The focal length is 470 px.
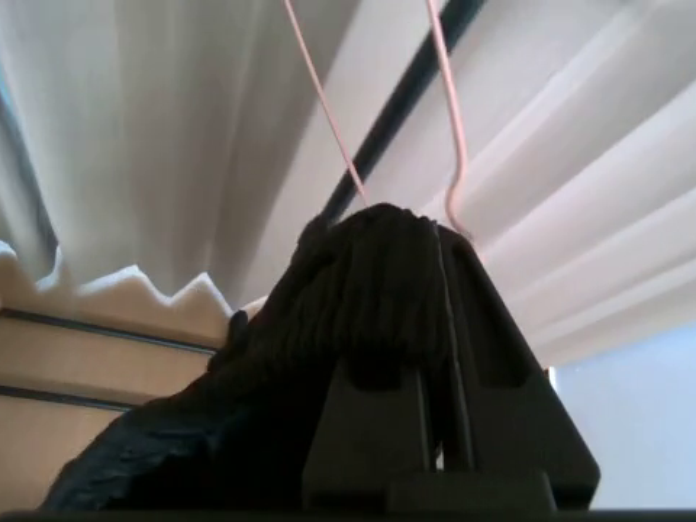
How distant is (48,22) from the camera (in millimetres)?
570

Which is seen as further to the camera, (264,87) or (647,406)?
(647,406)

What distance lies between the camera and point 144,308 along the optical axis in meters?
1.25

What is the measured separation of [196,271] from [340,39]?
84.0cm

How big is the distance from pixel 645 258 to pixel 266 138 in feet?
2.43

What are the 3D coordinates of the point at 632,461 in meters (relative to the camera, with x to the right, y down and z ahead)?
(0.711, 0.502, 1.111)

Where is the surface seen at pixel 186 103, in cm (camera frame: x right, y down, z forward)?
(-22.8, -22.3, 68.8)

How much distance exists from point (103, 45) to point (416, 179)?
0.47 meters

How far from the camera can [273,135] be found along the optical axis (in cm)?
71.9

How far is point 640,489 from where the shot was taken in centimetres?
107.2

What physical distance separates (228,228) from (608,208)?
735mm

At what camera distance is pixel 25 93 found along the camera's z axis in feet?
2.10

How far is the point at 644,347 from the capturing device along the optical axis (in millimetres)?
1159

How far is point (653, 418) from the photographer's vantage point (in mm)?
1088

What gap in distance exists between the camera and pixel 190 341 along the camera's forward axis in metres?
1.24

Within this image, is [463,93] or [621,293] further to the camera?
[621,293]

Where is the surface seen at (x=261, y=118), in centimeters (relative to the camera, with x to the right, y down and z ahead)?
(-12.6, -21.1, 70.9)

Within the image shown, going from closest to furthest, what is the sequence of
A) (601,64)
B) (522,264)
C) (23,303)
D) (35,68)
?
(601,64) < (35,68) < (522,264) < (23,303)

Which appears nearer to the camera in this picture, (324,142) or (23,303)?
(324,142)

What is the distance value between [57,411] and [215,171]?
66.9cm

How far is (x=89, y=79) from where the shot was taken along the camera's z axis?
667 millimetres

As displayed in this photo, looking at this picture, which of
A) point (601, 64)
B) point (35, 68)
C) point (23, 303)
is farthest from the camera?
point (23, 303)

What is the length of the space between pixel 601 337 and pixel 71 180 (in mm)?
1262
